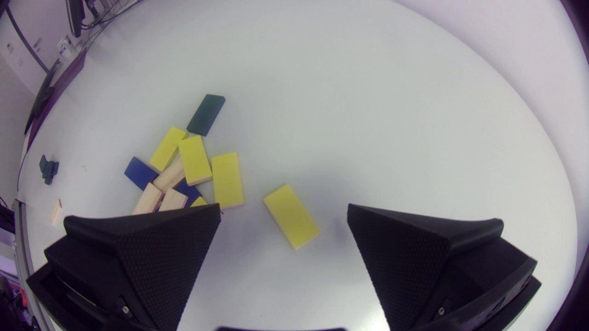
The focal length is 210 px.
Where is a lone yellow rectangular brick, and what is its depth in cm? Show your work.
Location: (291, 216)
Edges: (275, 190), (308, 241)
Apparent span = sqrt((308 - 275)**2 + (241 - 190)**2) = 61 px
Real span ~ 4.2 cm
Distance = focal length * real span / apparent span = 210 * 4.2 / 61 = 14.5 cm
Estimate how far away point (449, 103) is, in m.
0.17
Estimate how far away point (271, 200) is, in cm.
14.3
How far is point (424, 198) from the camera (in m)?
0.14
